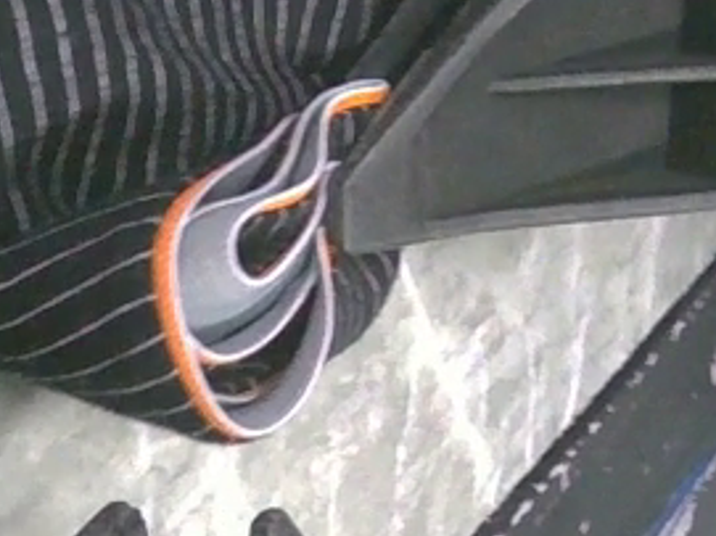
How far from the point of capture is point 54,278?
0.501 ft

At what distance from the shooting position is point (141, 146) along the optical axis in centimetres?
17.4

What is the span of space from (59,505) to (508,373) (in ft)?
0.476

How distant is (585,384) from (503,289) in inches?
2.38

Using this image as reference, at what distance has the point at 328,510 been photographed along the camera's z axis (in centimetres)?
23.8

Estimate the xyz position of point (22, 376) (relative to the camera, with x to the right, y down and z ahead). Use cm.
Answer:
(-4.8, 1.5, 15.9)

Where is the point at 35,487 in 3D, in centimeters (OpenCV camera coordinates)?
(-5.1, 3.5, 17.5)

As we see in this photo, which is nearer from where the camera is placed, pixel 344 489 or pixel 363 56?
pixel 363 56

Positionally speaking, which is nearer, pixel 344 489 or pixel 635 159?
pixel 635 159

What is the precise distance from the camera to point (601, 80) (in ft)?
0.666

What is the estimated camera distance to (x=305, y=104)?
0.648 feet

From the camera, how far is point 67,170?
16.7cm

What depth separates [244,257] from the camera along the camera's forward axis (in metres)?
0.170

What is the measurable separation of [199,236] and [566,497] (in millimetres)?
200

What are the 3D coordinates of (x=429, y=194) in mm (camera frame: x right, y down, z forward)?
(11, -12, 192)

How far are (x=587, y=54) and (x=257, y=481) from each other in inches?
3.87

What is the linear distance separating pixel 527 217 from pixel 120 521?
0.098m

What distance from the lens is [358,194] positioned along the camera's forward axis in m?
0.182

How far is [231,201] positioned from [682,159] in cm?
9.6

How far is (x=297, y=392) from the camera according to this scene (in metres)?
0.179
